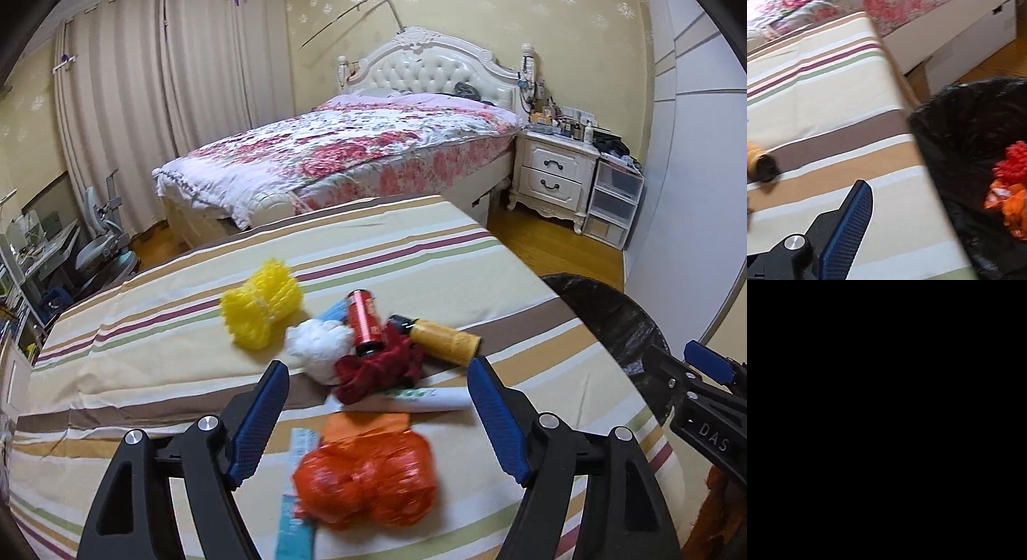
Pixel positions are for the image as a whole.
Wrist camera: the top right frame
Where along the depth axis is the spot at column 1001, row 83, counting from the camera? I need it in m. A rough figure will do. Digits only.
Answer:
0.33
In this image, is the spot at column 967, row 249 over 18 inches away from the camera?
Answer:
No
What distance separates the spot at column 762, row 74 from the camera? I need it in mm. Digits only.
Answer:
364
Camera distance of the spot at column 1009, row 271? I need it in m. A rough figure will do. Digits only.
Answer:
0.23
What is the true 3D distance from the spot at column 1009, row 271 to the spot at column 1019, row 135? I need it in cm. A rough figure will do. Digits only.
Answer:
19
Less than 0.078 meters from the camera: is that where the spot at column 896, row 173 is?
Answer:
No
